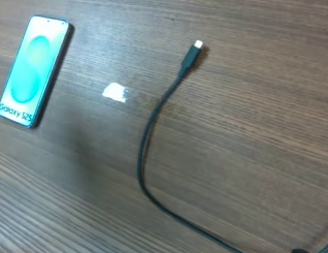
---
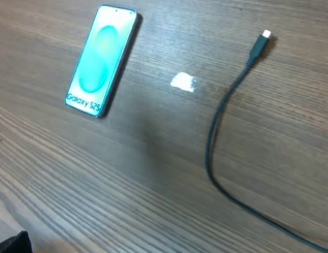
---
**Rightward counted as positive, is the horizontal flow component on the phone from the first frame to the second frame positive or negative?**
positive

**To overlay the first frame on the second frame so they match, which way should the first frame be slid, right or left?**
right

